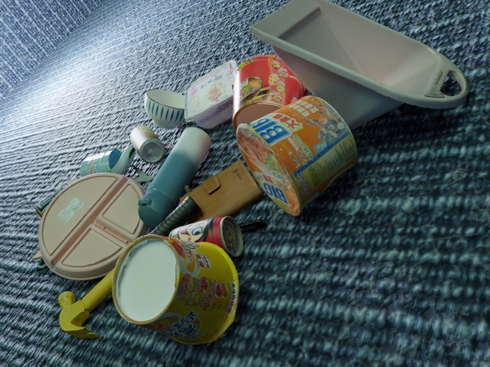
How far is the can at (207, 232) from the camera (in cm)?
72.2
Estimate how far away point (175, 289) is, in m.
0.571
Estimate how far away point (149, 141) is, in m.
1.087
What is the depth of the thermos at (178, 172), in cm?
91.8
